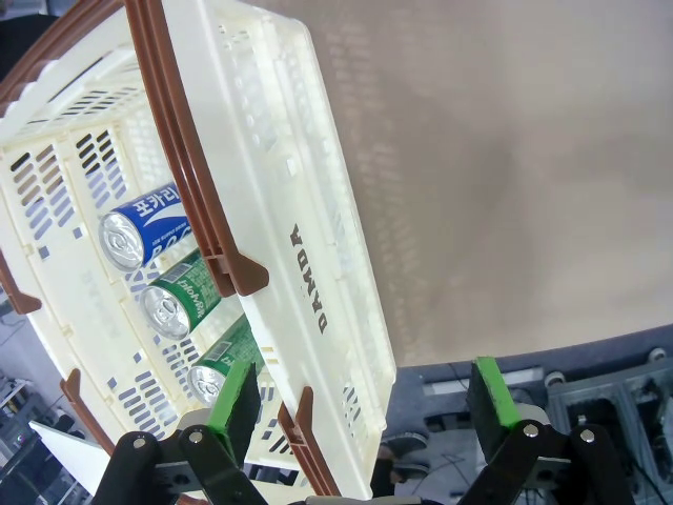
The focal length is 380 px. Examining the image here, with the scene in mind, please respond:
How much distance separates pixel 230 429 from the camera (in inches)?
3.91

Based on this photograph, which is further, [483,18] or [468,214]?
[468,214]

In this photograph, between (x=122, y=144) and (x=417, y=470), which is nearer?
(x=122, y=144)

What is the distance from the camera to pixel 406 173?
0.318m

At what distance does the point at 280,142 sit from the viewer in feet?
0.709

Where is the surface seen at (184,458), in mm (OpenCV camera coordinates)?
(-38, 51, 83)

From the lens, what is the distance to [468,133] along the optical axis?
289 millimetres

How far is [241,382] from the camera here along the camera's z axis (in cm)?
11.7

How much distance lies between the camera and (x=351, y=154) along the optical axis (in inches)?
12.73

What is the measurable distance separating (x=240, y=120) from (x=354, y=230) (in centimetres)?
18.2

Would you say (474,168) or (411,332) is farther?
(411,332)

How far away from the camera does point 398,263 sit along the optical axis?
35.6cm

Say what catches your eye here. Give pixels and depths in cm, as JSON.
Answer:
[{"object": "Shopping basket", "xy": [305, 262], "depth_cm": 22.9}, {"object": "blue can", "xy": [146, 224], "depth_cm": 26.3}]

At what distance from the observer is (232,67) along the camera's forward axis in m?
0.160

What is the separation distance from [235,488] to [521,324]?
34.7 cm

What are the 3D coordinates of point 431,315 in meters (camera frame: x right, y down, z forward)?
(0.097, 0.055, 0.370)

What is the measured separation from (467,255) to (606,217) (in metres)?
0.139

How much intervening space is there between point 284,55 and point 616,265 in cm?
34.3
